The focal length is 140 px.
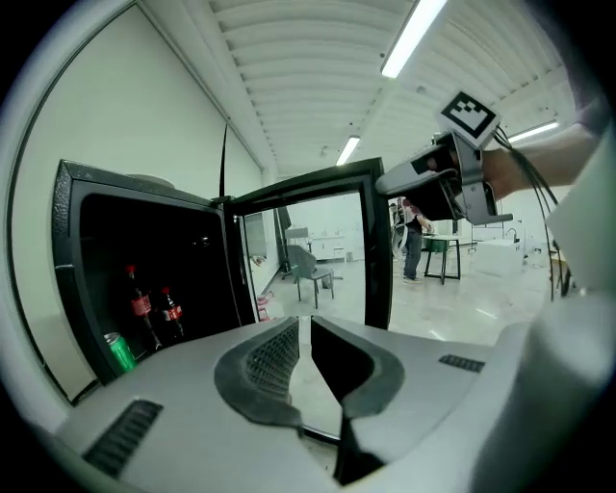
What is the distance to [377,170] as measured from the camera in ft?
0.63

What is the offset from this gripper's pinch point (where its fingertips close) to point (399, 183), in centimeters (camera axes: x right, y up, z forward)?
(12.2, 14.0, 6.5)

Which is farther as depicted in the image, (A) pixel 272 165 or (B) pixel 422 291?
(A) pixel 272 165

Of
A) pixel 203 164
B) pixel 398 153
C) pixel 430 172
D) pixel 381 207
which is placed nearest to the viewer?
pixel 430 172

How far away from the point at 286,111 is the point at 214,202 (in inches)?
98.38

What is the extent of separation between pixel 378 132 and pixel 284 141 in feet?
6.51

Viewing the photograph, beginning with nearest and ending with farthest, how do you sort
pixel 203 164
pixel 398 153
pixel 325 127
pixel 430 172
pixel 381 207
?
1. pixel 430 172
2. pixel 381 207
3. pixel 203 164
4. pixel 325 127
5. pixel 398 153

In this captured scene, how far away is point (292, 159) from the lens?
352.3 centimetres

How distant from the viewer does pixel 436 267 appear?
2.65m

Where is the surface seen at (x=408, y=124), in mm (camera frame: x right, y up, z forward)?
(1984, 2373, 2015)

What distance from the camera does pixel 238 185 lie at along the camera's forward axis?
1971 mm

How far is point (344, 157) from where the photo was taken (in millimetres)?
2842

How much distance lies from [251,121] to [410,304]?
345.3cm

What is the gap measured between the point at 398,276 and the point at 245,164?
3541mm

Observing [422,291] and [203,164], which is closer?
[203,164]

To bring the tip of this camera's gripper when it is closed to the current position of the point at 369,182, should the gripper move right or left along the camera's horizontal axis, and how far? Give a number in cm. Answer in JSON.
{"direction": "right", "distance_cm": 8.8}

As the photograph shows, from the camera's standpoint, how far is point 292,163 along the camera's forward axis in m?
3.75

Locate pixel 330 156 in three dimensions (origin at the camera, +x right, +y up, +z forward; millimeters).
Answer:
(615, 2357, 3479)

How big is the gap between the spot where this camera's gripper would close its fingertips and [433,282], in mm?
2932

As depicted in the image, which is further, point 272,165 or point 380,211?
point 272,165

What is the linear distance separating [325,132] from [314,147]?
595 millimetres

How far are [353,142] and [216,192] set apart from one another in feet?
7.79

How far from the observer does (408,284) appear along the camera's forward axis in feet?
7.08

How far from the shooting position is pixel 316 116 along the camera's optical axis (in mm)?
2009

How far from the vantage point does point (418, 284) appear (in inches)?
82.07

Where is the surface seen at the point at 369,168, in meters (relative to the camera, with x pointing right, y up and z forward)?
(0.095, 0.117, 0.199)

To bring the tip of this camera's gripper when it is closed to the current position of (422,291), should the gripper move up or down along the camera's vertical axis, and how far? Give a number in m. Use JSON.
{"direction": "down", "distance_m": 0.647}
